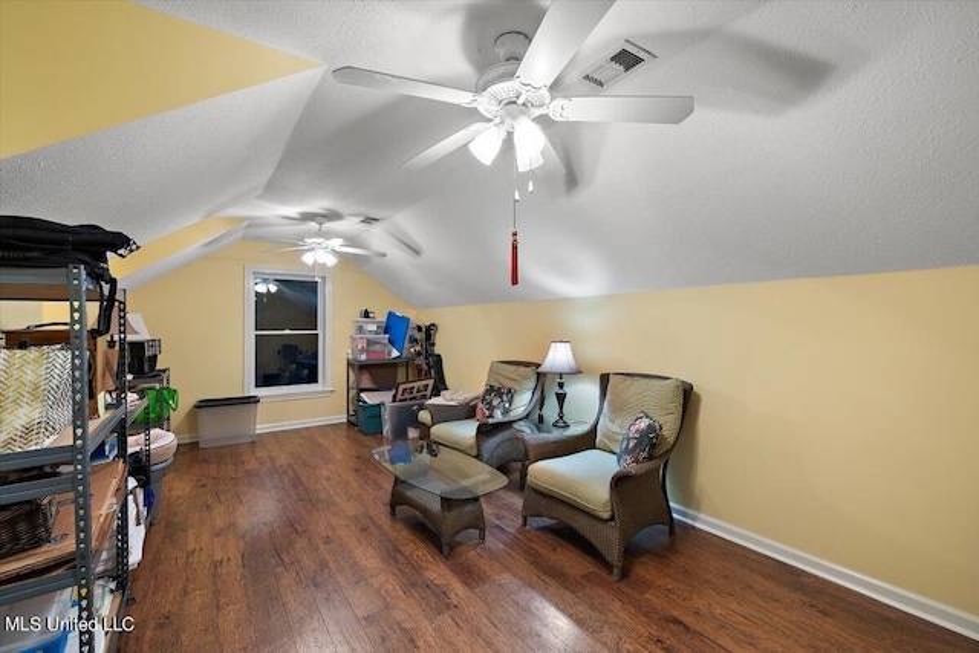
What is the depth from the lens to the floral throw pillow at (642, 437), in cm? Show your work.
Edges: (648, 414), (620, 468)
True size across the line of sight ≈ 35.3 cm
Size in pixels = √((648 − 620)² + (468 − 414)²) = 61 px
Focal length ≈ 420 px
Depth = focal length × true size / size in pixels = 420 × 35.3 / 61 = 243.0 cm
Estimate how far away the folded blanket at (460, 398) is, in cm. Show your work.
Edges: (440, 395), (478, 398)
True size across the line of sight ≈ 39.0 cm
Size in pixels = √((478 − 440)² + (398 − 395)²) = 38 px
Depth = focal length × true size / size in pixels = 420 × 39.0 / 38 = 431.1 cm
